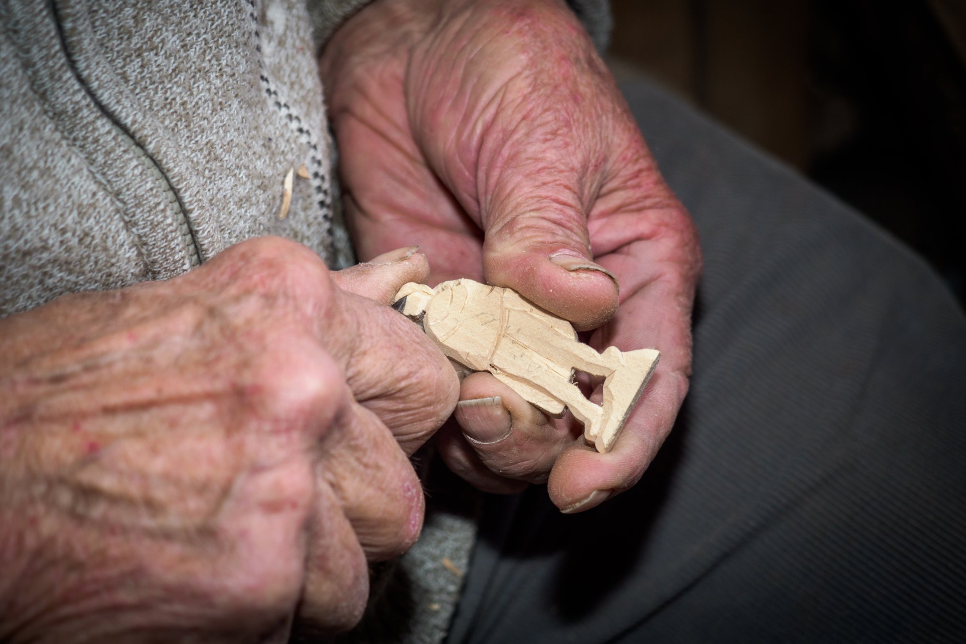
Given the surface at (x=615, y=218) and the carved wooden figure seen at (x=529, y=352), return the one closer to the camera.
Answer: The carved wooden figure seen at (x=529, y=352)
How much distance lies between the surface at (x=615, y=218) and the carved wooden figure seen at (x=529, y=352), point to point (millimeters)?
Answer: 68 mm
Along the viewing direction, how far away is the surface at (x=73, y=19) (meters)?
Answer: 0.217 m
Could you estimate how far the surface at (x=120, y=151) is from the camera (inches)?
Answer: 9.0 in
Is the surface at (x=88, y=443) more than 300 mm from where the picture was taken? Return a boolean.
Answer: False
